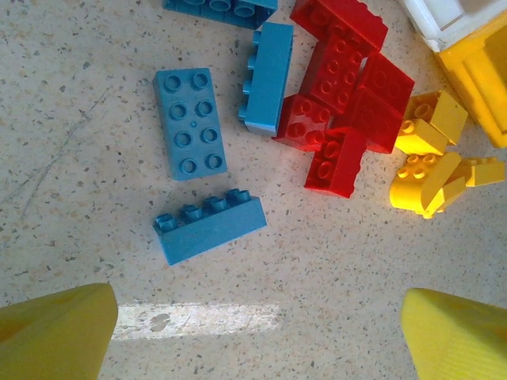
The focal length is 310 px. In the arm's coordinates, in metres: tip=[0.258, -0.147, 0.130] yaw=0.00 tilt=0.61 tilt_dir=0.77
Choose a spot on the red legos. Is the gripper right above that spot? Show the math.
Red legos: pixel (348, 87)
Spot straight below the gripper: (188, 242)
Gap right in the picture ≈ 0.119 m
Gap up in the picture ≈ 0.101 m
Picture right, in the arm's axes = (cos(yaw), sin(yaw)) = (cos(0.00), sin(0.00)) = (1.000, 0.000)
Picture up, in the arm's axes = (-sin(yaw), cos(yaw)) = (0.000, 1.000)
Move = gap right × picture right + gap up × picture up = 0.119 × (1.000, 0.000) + 0.101 × (0.000, 1.000) = (0.119, 0.101) m
Goal = tip + move = (0.258, -0.147) + (0.119, 0.101) = (0.377, -0.046) m
Length of the move = √(0.119² + 0.101²) = 0.156 m
Lined up (within 0.02 m)? 0.156 ≥ 0.02, so no
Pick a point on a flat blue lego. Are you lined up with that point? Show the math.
Flat blue lego: pixel (189, 123)
Spot straight below the gripper: (188, 242)
Gap right in the picture ≈ 0.004 m
Gap up in the picture ≈ 0.068 m
Picture right, in the arm's axes = (cos(yaw), sin(yaw)) = (cos(0.00), sin(0.00)) = (1.000, 0.000)
Picture up, in the arm's axes = (-sin(yaw), cos(yaw)) = (0.000, 1.000)
Move = gap right × picture right + gap up × picture up = 0.004 × (1.000, 0.000) + 0.068 × (0.000, 1.000) = (0.004, 0.068) m
Goal = tip + move = (0.258, -0.147) + (0.004, 0.068) = (0.262, -0.079) m
Length of the move = √(0.004² + 0.068²) = 0.068 m
Lined up (within 0.02 m)? 0.068 ≥ 0.02, so no
